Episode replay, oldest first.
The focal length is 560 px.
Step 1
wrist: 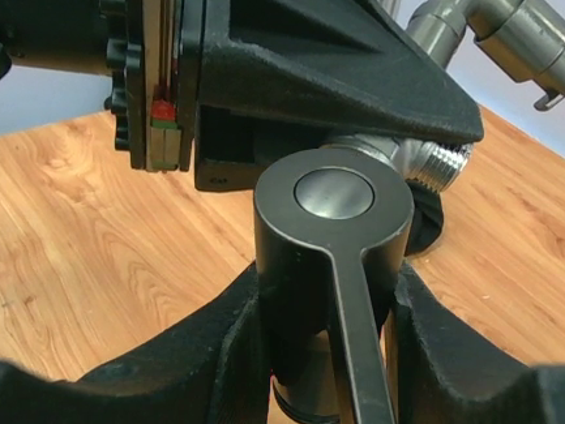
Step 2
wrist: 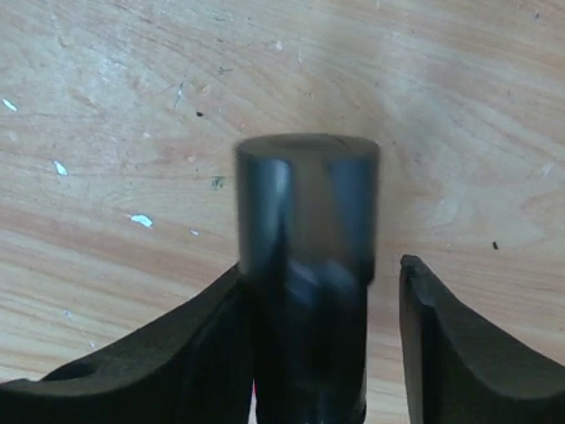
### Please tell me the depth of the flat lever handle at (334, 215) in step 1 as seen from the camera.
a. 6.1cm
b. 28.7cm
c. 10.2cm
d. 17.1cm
c. 10.2cm

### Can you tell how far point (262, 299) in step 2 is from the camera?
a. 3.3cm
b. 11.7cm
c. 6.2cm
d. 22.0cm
b. 11.7cm

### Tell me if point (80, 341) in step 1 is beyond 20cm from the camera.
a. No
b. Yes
b. Yes

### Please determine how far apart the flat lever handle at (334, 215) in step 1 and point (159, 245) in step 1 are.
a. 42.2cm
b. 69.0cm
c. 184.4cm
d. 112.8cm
a. 42.2cm

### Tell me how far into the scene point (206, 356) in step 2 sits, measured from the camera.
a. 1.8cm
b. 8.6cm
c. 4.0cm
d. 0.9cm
b. 8.6cm

